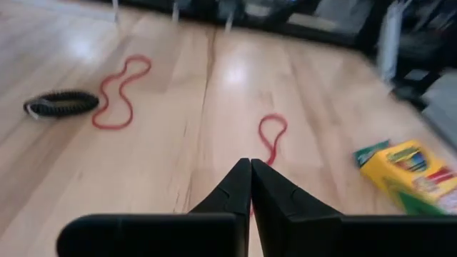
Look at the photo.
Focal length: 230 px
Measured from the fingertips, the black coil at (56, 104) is 0.214 metres away.
